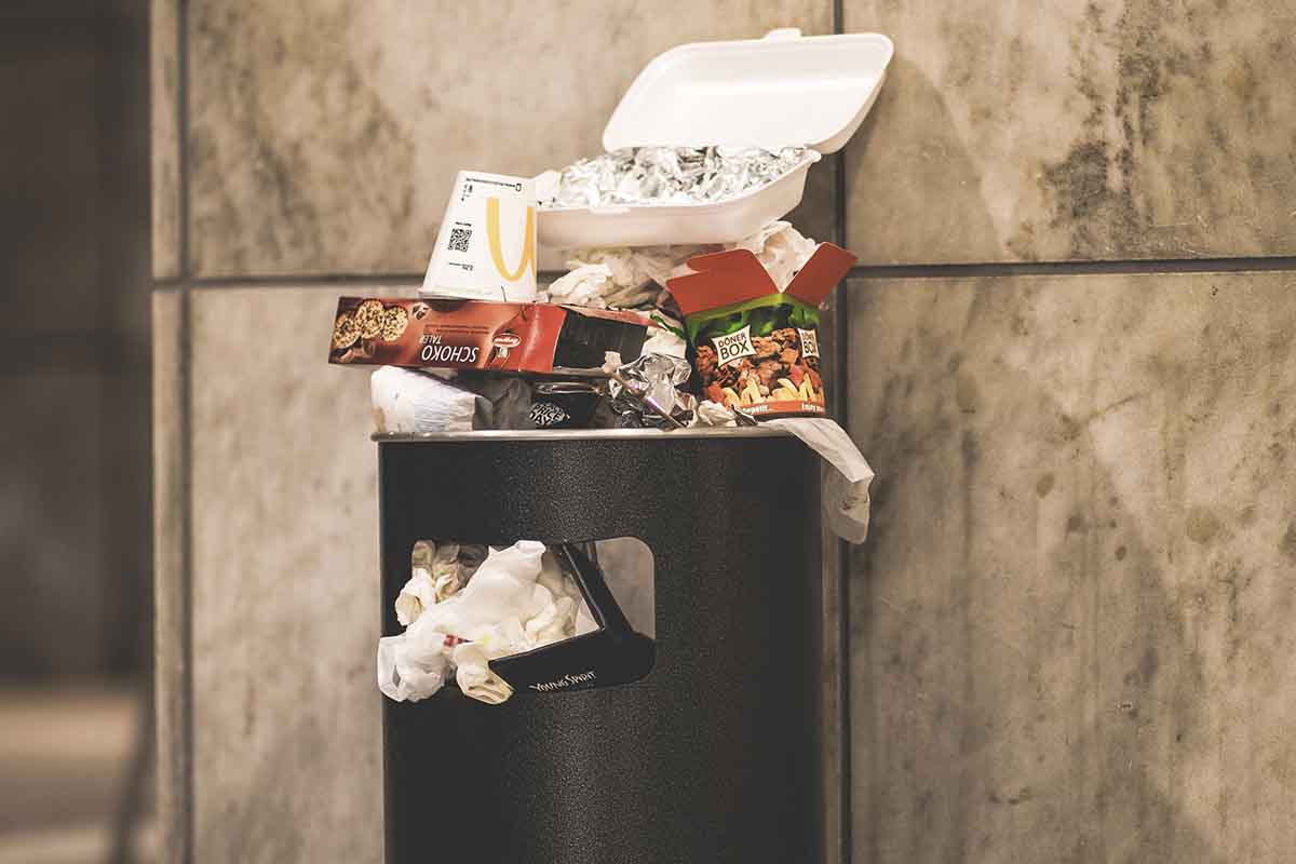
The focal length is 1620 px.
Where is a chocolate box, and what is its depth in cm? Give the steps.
Position in the image: (481, 336)
Endpoints: (333, 331), (644, 338)
Apparent span = √((644 - 333)² + (338 - 331)²) = 311 px
True span ≈ 21.3 cm
Distance = focal length · true span / apparent span = 1620 · 21.3 / 311 = 111.0 cm
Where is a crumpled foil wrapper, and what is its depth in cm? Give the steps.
Position in the image: (670, 175)
Endpoints: (540, 201), (818, 157)
Apparent span = √((818 - 540)² + (201 - 157)²) = 281 px
True span ≈ 20.7 cm
Distance = focal length · true span / apparent span = 1620 · 20.7 / 281 = 119.3 cm
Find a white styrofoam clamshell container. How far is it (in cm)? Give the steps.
Position in the image: (731, 117)
Endpoints: (542, 244), (883, 37)
Apparent span = √((883 - 542)² + (244 - 37)²) = 399 px
True span ≈ 33.3 cm
Distance = focal length · true span / apparent span = 1620 · 33.3 / 399 = 135.2 cm
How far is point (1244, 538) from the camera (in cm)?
131.9
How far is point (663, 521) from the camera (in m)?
1.075
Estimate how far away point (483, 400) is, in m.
1.123
